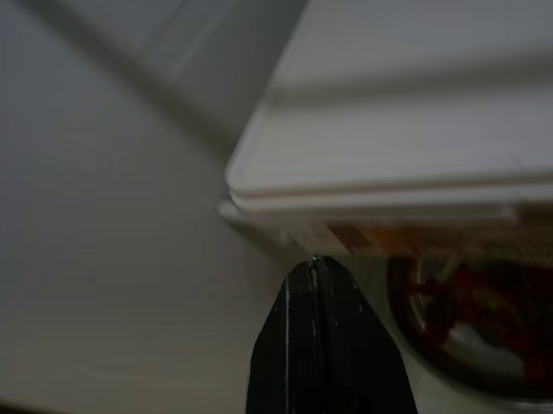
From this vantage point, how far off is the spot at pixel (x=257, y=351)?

About 8.0 cm.

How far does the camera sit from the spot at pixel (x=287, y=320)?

The camera is 8.0 cm from the spot at pixel (x=287, y=320).

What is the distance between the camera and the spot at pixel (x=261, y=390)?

I'd estimate 6.9 cm.

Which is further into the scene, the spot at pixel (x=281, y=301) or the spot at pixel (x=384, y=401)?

The spot at pixel (x=281, y=301) is further.

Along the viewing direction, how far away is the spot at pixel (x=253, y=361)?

Looks like 7.8 cm.

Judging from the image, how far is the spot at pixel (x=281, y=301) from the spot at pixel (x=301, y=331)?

About 1.2 cm, straight-line.

